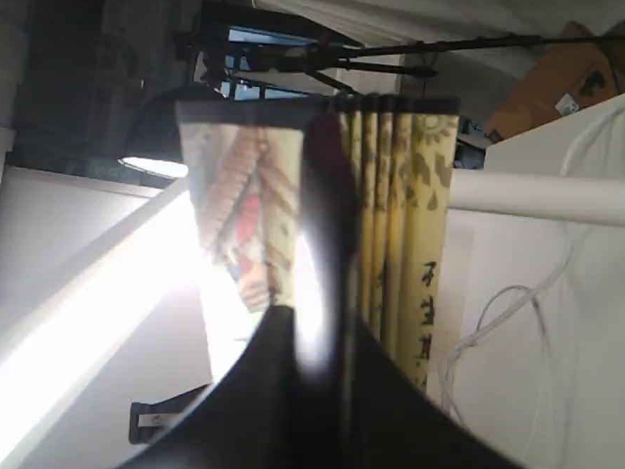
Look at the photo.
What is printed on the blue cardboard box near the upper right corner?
The cardboard box near the upper right corner is brown, not blue, and it bears a dark marking and a pale label.
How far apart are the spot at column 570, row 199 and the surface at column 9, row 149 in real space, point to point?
About 4.63 m apart.
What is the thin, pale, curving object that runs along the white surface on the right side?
It is a white cable.
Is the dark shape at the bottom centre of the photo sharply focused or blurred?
The dark shape at the bottom centre is blurred.
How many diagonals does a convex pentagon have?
Five diagonals
